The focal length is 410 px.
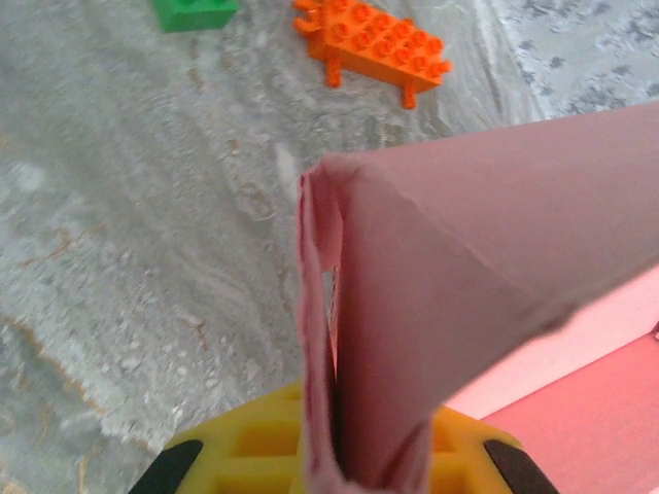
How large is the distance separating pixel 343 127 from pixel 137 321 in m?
0.155

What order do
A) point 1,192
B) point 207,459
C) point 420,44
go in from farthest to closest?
point 420,44, point 1,192, point 207,459

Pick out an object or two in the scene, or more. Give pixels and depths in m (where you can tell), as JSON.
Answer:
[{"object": "green block", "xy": [194, 12]}, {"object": "orange block", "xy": [376, 46], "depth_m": 0.234}]

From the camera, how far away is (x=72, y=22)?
0.160 m

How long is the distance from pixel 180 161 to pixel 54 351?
93 millimetres

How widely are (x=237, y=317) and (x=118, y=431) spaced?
68 mm

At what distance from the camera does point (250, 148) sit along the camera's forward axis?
206 millimetres

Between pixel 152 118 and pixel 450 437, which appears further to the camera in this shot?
pixel 152 118

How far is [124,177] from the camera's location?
0.559 feet

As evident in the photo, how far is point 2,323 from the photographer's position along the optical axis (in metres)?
0.145

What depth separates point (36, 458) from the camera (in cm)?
15.0

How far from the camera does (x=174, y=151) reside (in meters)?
0.183

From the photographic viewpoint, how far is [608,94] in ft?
1.244

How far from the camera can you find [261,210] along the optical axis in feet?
0.686

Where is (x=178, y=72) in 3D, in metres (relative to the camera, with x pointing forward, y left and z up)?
(0.185, 0.072, 0.081)

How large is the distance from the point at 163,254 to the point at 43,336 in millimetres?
53

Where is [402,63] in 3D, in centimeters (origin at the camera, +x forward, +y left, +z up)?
(24.6, -4.1, 11.3)

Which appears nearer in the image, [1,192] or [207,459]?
[207,459]
